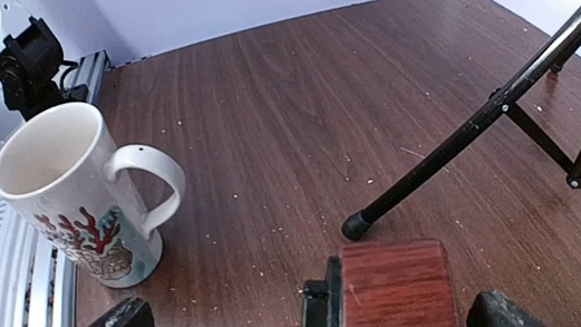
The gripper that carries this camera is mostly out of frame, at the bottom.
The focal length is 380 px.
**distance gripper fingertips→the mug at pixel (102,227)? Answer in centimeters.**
19.3

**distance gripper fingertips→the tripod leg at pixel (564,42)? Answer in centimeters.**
20.9

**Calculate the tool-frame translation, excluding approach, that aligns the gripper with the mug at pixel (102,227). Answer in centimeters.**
14.0 left and 6.9 down

